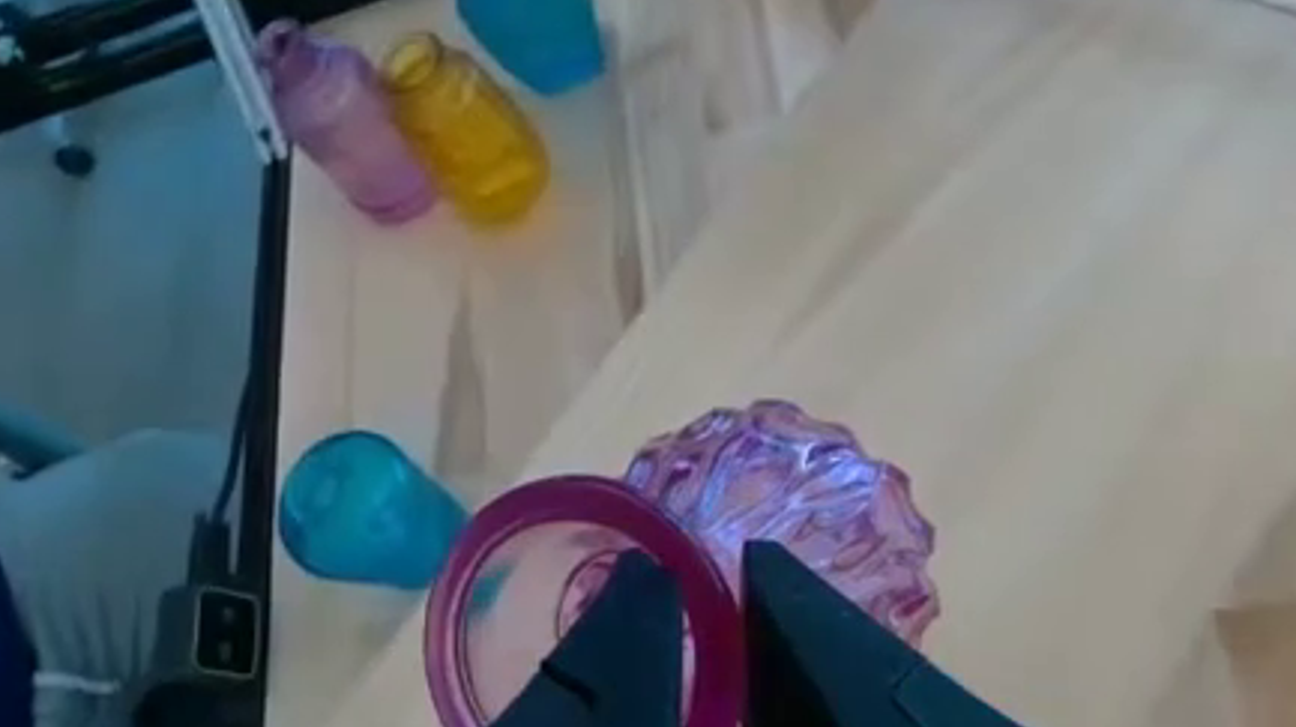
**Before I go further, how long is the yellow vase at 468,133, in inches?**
Best guess, 4.5 inches.

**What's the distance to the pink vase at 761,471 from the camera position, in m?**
It's roughly 0.136 meters from the lens.

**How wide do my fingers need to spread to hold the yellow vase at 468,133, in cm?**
5.7 centimeters, roughly.

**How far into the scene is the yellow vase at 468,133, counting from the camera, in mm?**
I'd say 508 millimeters.

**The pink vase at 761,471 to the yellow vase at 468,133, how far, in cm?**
They're about 41.5 centimeters apart.

